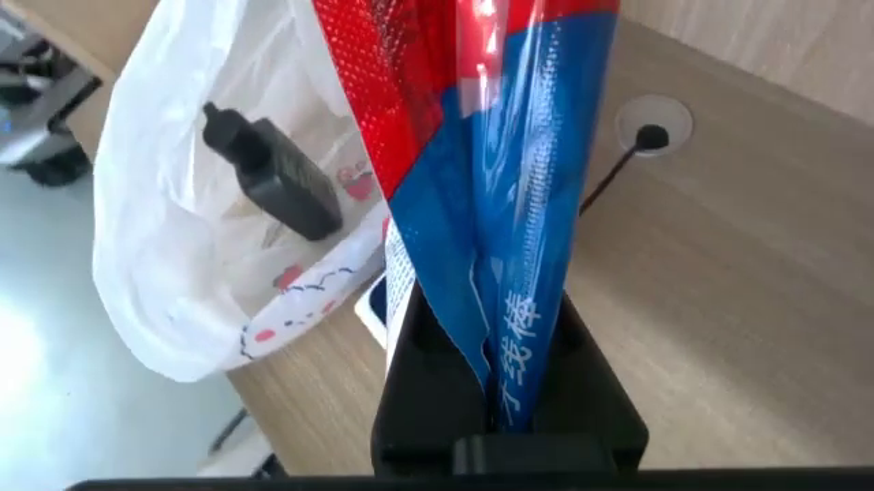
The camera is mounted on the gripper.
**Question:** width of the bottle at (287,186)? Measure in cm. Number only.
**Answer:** 5.3

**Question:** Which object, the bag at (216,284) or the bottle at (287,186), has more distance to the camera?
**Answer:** bag

